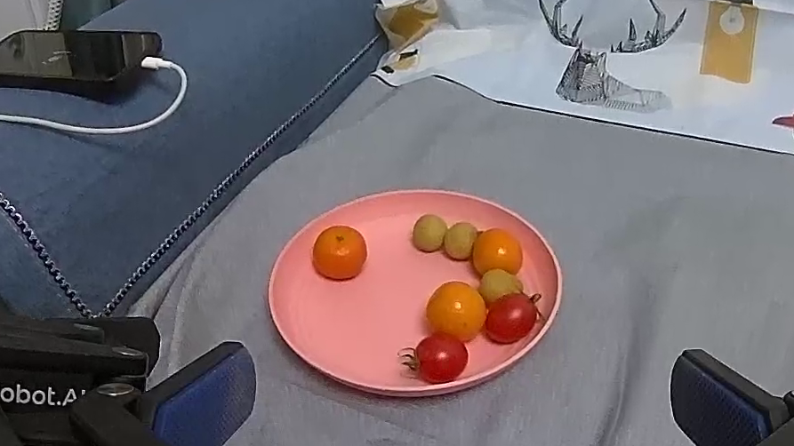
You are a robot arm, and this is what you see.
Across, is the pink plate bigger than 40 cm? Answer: No
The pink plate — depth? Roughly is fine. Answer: 44 cm
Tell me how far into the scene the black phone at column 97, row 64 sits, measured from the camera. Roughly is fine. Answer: 42 cm
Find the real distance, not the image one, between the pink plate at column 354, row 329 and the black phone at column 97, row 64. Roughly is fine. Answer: 27 cm
